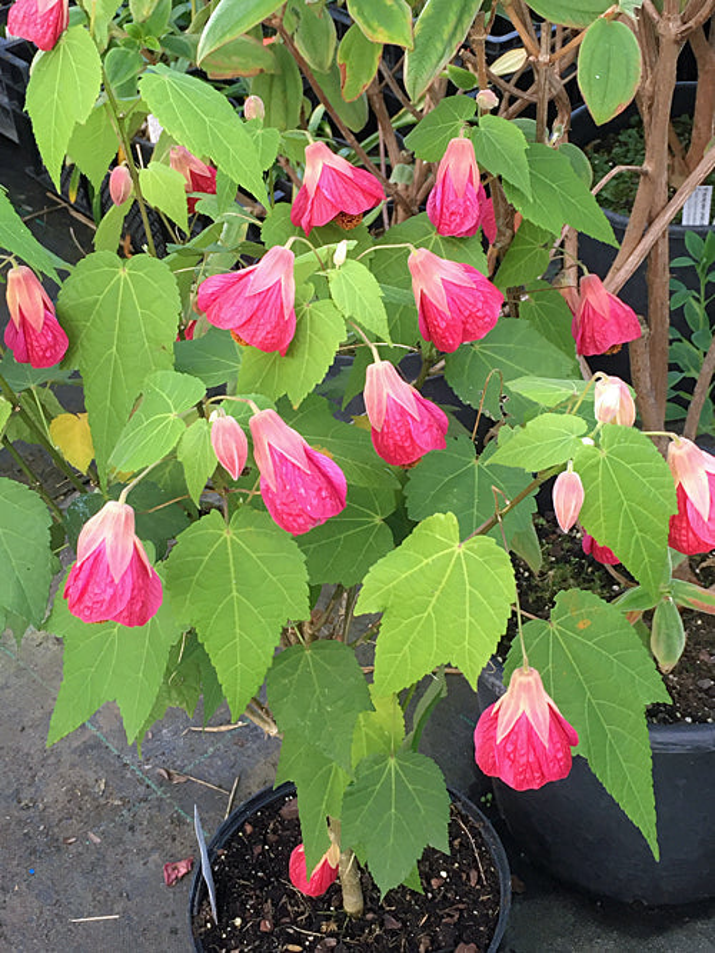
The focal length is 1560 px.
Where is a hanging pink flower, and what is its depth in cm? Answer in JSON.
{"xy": [112, 572], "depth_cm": 64.7}
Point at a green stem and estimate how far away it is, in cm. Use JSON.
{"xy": [129, 162], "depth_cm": 75.5}
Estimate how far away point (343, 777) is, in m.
0.845
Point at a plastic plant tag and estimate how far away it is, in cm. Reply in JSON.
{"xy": [205, 862], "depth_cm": 96.0}
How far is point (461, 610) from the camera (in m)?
0.664
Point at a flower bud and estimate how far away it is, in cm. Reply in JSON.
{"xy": [568, 499], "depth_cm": 63.5}
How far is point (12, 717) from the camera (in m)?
1.295
